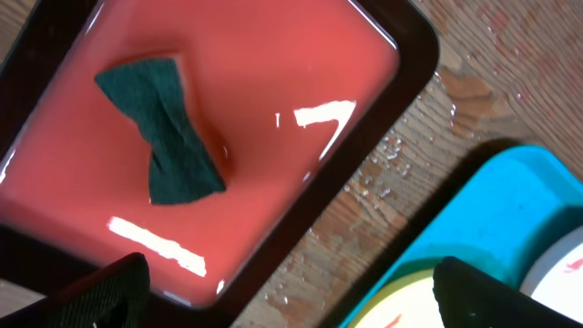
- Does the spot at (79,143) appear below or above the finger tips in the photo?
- The spot at (79,143) appears above the finger tips in the photo.
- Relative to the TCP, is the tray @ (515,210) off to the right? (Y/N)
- Y
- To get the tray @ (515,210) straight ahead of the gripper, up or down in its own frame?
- It's down in the gripper's frame.
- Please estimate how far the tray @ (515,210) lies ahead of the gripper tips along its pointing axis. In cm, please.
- 15.1 centimeters in the pointing direction.
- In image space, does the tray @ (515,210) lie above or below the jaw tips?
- In the image, the tray @ (515,210) is above the jaw tips.
